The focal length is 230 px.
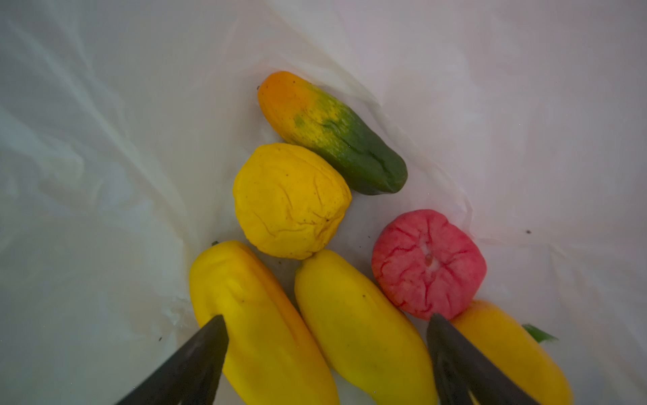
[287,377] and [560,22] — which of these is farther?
[560,22]

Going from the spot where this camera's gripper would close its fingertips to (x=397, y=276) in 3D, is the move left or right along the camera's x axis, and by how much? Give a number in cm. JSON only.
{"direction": "right", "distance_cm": 5.0}

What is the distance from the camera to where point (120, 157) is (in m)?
0.17

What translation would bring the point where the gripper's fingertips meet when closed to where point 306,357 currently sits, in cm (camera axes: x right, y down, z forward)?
(-1.0, 3.3, 3.4)

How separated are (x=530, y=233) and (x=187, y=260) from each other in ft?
1.10

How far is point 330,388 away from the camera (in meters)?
0.13

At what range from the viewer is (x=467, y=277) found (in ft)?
0.52

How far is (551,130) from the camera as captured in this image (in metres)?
0.28

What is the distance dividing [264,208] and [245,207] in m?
0.01

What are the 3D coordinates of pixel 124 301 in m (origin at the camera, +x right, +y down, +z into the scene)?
(-0.133, 0.064, 0.151)

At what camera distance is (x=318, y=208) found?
0.14m

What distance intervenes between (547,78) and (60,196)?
52.1 cm

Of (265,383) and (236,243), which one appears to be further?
(236,243)

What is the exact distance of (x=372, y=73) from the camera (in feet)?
0.76

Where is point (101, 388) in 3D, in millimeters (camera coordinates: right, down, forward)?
(-138, 110, 141)

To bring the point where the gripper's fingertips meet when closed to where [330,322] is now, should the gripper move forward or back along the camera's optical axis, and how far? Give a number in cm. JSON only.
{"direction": "forward", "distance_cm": 4.1}

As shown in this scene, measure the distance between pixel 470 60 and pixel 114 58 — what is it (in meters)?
0.36

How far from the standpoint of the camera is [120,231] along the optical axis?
0.16 m

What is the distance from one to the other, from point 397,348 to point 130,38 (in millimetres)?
286

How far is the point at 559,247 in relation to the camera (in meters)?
0.25

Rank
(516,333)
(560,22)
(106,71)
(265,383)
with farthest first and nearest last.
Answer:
(560,22)
(106,71)
(516,333)
(265,383)

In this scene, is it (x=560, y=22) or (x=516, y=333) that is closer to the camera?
(x=516, y=333)

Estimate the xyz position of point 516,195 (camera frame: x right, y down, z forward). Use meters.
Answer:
(0.214, -0.004, 0.251)

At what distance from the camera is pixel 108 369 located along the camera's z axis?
14.3cm

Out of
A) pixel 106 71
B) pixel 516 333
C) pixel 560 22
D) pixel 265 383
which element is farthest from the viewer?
pixel 560 22

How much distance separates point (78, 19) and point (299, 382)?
29.0cm

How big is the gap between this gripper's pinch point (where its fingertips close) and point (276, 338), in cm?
4.5
